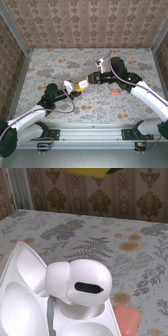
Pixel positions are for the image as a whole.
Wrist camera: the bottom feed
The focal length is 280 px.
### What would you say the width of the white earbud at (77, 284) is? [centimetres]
1.4 centimetres, roughly.

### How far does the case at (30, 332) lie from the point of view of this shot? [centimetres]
Maybe 6.6 centimetres.

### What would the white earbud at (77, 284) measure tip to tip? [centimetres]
around 2.0 centimetres

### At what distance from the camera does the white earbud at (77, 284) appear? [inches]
Its depth is about 3.4 inches.

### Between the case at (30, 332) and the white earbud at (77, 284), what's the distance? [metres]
Close to 0.025 metres.

